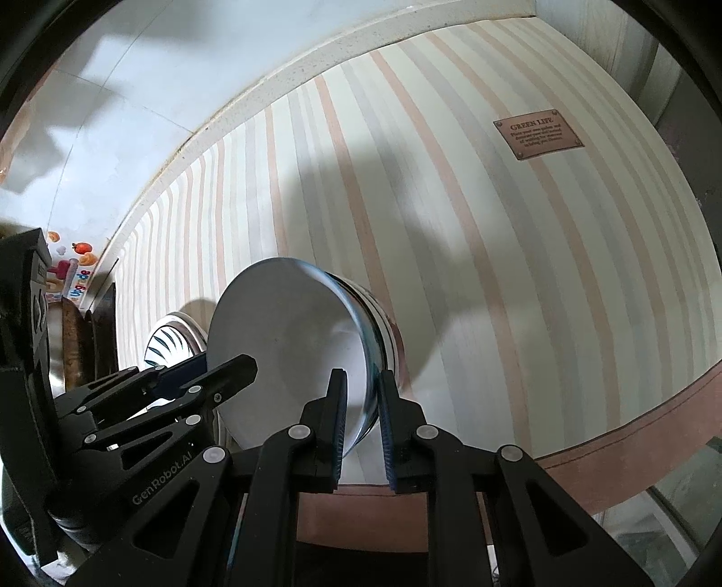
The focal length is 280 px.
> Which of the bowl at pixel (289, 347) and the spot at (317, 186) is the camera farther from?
spot at (317, 186)
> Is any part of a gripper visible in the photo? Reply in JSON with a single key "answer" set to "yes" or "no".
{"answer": "yes"}
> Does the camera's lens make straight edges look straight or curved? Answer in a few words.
Curved, like a fisheye view
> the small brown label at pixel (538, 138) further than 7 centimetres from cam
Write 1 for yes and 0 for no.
1
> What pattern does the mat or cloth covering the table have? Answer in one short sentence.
It has stripes in cream, grey and pinkish brown.
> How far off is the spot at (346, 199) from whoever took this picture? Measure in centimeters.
24.1
